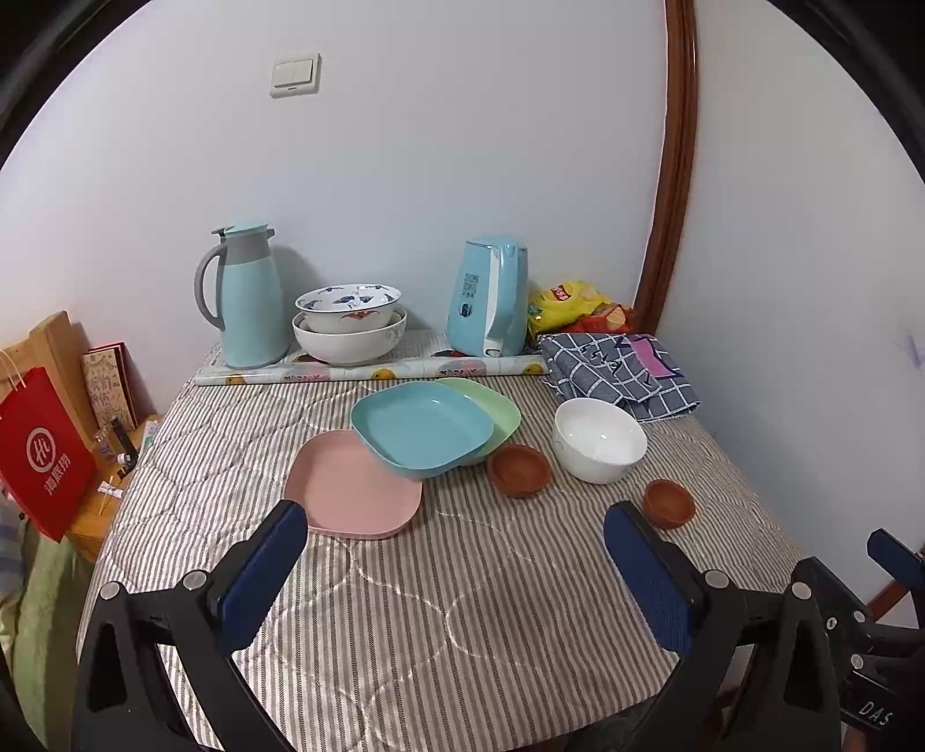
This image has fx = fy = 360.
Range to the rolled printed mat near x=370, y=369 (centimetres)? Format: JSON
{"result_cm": 53.7}
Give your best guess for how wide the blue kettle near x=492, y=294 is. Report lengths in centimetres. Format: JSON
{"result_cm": 13.2}
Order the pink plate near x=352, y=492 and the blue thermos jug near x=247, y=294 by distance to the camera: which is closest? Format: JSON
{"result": "pink plate"}
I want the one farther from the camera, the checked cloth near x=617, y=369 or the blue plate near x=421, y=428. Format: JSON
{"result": "checked cloth"}
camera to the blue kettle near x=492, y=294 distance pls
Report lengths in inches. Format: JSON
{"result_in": 21.5}
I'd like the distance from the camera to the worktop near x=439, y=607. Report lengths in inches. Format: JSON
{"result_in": 10.8}
